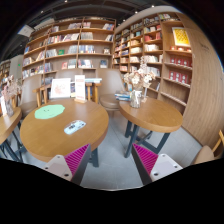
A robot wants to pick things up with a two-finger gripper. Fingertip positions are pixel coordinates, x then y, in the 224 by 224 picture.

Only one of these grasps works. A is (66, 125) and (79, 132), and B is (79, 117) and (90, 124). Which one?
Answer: A

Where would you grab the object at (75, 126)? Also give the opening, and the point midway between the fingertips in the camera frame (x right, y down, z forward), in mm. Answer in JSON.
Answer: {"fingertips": [[71, 121], [82, 129]], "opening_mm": 90, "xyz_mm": [-172, 65, 396]}

